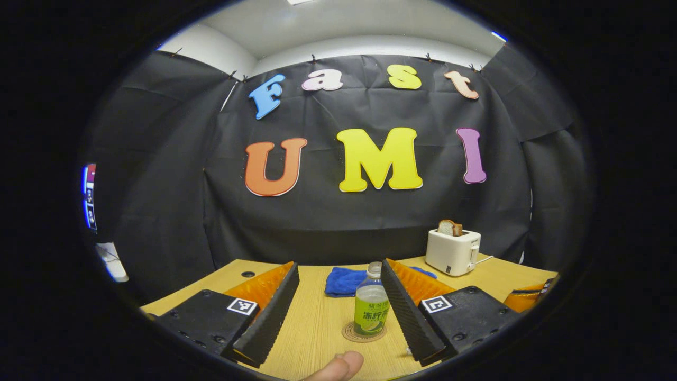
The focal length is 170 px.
camera to the white toaster at (454,251) distance pls
[cm]
Answer: 39.8 cm
Find the real distance, not the image one, between the white toaster at (454,251) and the folded blue cloth at (344,281). [cm]
Answer: 34.7 cm
Quick one: depth of the folded blue cloth at (344,281)? [cm]
Answer: 43.5 cm
Report the depth value at pixel (286,234). [cm]
Answer: 61.9 cm
How far off is pixel (478,175) from pixel (389,93)? [cm]
Answer: 60.7 cm
What's the z-distance of pixel (478,175) from the camera? [cm]
Answer: 56.1 cm
What's the camera's distance to pixel (257,92)? [cm]
Answer: 74.0 cm
